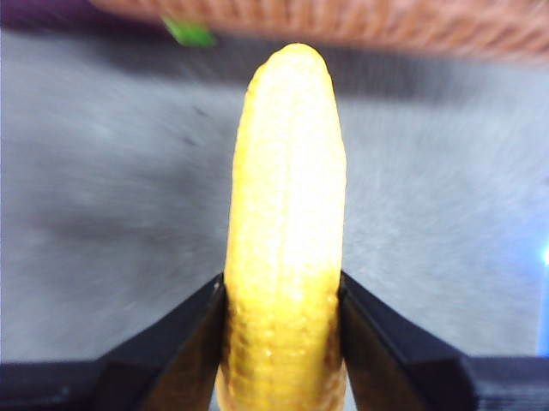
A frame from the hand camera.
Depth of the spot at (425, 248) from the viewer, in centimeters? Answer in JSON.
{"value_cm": 25.8}
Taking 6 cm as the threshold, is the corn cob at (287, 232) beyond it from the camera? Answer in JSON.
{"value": true}
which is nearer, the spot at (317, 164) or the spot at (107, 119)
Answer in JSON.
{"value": "spot at (317, 164)"}
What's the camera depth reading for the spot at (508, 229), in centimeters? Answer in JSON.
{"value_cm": 25.8}
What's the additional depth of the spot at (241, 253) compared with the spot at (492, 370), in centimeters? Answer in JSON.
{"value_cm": 3.2}
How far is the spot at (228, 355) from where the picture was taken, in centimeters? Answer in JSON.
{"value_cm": 10.6}
